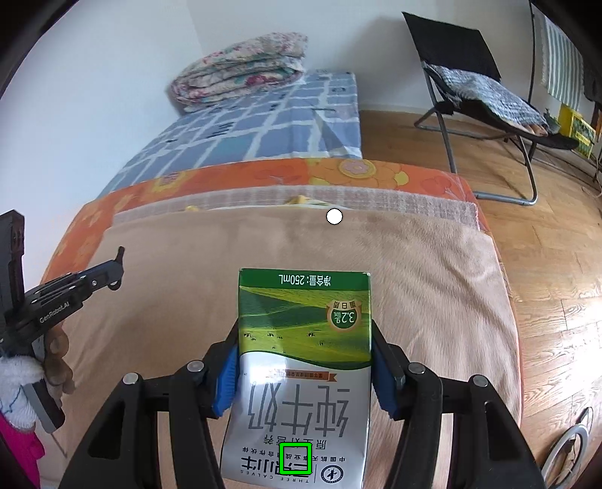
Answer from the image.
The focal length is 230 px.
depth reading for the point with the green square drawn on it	6 cm
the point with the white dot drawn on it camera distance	27 cm
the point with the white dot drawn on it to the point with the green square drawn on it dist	24 cm
